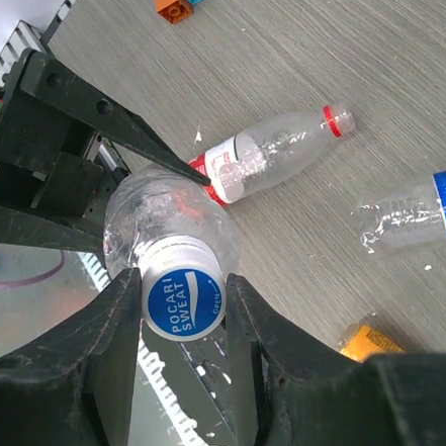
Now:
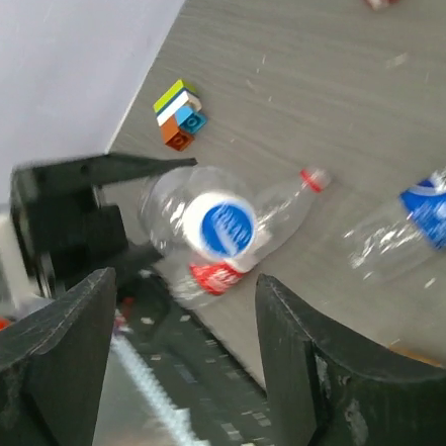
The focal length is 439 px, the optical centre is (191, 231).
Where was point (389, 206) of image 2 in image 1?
[420, 187]
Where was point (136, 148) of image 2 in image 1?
[115, 0]
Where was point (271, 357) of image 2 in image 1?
on the gripper
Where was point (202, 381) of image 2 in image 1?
hidden
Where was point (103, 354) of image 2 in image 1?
on the gripper
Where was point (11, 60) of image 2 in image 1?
out of view
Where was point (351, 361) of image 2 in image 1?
on the gripper
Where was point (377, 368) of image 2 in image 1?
on the gripper
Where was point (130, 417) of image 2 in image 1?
hidden
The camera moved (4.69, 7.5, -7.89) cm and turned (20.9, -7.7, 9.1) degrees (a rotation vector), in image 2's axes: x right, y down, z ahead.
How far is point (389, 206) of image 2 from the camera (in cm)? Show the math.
Same point in image 1: (420, 187)
Lens distortion: small
With the camera's turn undone = (420, 187) rotated by (-20.9, 7.7, -9.1) degrees = (508, 307)
Disparity in x = 508 - 389 = 119 px
Pixels from centre = 508 - 191 = 317 px
Depth = (focal length · move right - pixels from centre · move ahead) / disparity = (439 · 4.69 - 317 · (-7.89)) / 119 = (2058.91 - (-2501.13)) / 119 = 4560.04 / 119 = 38.3 cm
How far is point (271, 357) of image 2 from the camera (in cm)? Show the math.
Same point in image 1: it moves with the camera, so can't triangulate
Depth by eye ≈ 11.5 cm
